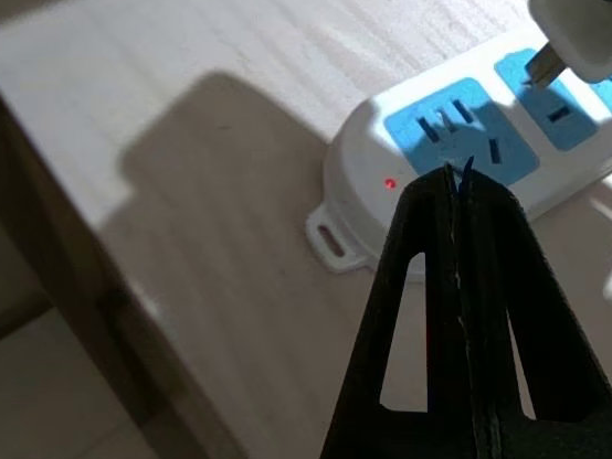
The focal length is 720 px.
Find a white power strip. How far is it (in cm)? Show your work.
Pixel: (555, 136)
Edges: (491, 40), (566, 197)
Size in pixels = √((566 − 491)² + (197 − 40)²) = 174 px
Physical size ≈ 5.7 cm
Distance from the camera = focal length × physical size ÷ size in pixels = 720 × 5.7 ÷ 174 = 23.6 cm
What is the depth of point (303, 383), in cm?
20.5
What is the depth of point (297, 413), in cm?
20.1
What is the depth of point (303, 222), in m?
0.224
